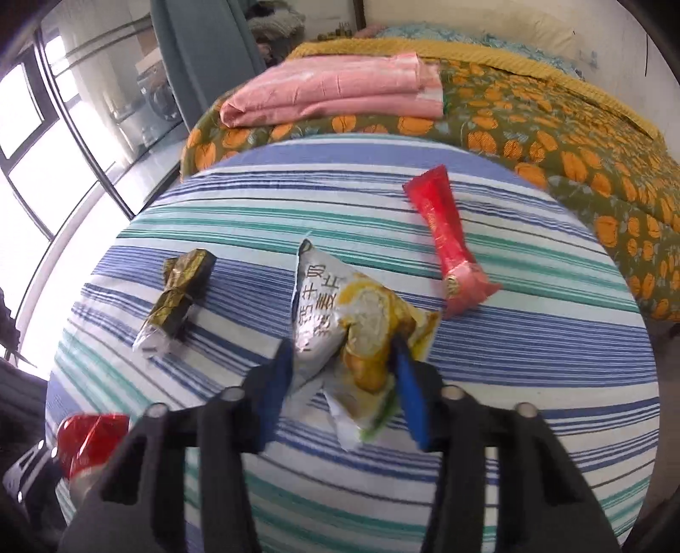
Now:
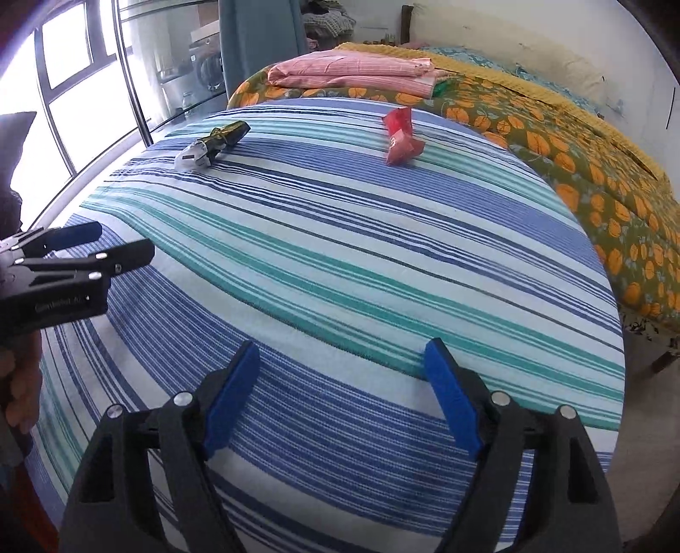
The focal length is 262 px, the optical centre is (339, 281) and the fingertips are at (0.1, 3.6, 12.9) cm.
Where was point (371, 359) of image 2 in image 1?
out of view
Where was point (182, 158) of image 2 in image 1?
[141, 350]
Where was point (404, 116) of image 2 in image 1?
[446, 197]
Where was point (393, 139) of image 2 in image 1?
[451, 272]
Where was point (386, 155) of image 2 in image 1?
[439, 291]
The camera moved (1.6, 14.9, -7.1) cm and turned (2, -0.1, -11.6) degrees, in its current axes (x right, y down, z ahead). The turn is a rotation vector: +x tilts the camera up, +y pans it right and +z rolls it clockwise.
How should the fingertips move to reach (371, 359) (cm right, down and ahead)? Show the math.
In image 1: out of view, so can't triangulate
Depth ≈ 11.8 cm
Right of the camera = (x - centre x) * depth / focal length = (371 - 339) * 11.8 / 262 = 1.4 cm
Down from the camera = (y - centre y) * depth / focal length = (359 - 281) * 11.8 / 262 = 3.5 cm
From the fingertips = (right, down, depth) - fingertips = (1.4, 3.5, 11.8) - (0.1, 3.6, 12.9) = (1.3, -0.1, -1.1) cm
Between the fingers? yes
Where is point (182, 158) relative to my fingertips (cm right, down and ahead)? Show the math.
In image 1: (141, 350)
Lens distortion: too large to triangulate
Depth ≈ 21.1 cm
Right of the camera ≈ -16.2 cm
Down from the camera ≈ -12.6 cm
From the fingertips = (right, down, depth) - fingertips = (-16.2, -12.6, 21.1) - (0.1, 3.6, 12.9) = (-16.3, -16.2, 8.2) cm
Between the fingers? no
